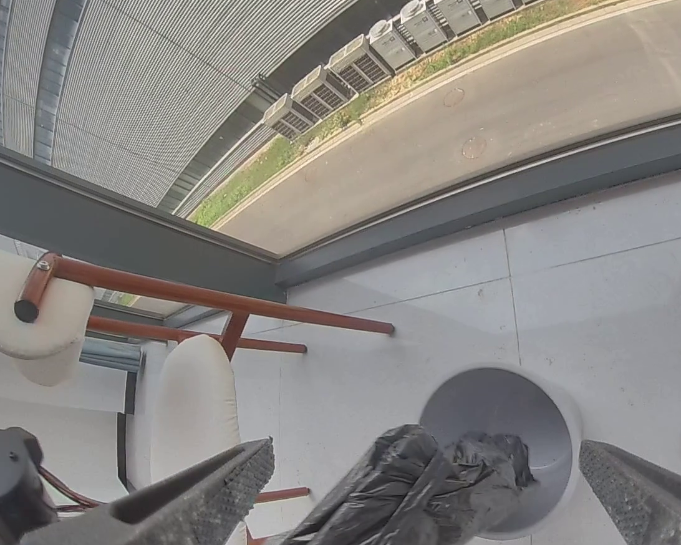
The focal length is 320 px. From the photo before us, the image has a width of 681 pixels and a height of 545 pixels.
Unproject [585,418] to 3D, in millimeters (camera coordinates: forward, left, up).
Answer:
(417, -408, -255)

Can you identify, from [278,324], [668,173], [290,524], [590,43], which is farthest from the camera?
[278,324]

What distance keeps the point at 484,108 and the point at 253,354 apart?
3.670 feet

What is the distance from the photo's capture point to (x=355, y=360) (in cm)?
85.2

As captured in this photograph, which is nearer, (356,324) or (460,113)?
(460,113)

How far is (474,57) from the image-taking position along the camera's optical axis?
0.403m

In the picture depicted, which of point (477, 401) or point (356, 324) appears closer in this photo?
point (477, 401)

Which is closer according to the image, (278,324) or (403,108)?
(403,108)

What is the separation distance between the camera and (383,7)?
36.5cm

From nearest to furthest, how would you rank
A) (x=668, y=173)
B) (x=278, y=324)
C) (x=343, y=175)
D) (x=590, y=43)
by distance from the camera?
(x=590, y=43) < (x=668, y=173) < (x=343, y=175) < (x=278, y=324)

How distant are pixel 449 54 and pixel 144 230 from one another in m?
0.852

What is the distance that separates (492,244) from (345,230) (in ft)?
1.408

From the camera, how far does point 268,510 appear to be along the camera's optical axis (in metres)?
0.975

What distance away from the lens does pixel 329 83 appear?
48.7cm

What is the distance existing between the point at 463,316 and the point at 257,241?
2.274 feet

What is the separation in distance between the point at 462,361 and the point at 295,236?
62.2cm

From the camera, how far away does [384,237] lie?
819 mm

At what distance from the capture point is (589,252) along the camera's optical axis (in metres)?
0.486

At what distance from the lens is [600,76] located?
362mm

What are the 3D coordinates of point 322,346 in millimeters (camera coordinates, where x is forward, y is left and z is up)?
(962, 57, -216)

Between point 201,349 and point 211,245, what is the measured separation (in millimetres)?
538

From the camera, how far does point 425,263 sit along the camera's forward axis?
0.766 meters

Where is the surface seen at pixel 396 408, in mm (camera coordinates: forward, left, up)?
(716, -121, -319)
